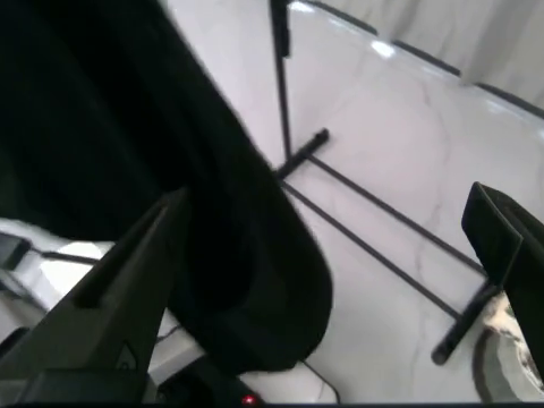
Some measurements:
camera to the spot at pixel [414, 247] distance pls
Answer in m. 1.080 meters.
What depth would a depth sensor at the camera report for the spot at pixel [347, 330]? Answer in m. 0.982 meters.
Need the farther of the spot at pixel [534, 90] and the spot at pixel [346, 353] from the camera. The spot at pixel [534, 90].
i need the depth for the spot at pixel [3, 248]
Answer in m. 1.115 meters.
Which one is farther, camera-wise: the spot at pixel [452, 381] or the spot at pixel [421, 273]? The spot at pixel [421, 273].
If I drew a straight line from the spot at pixel [346, 353] to the spot at pixel [3, 248], how long would it be? Answer in m. 1.017 meters.
Give an estimate of the distance between the spot at pixel [421, 273] and the spot at pixel [534, 90]. Answer in m. 0.829 meters.
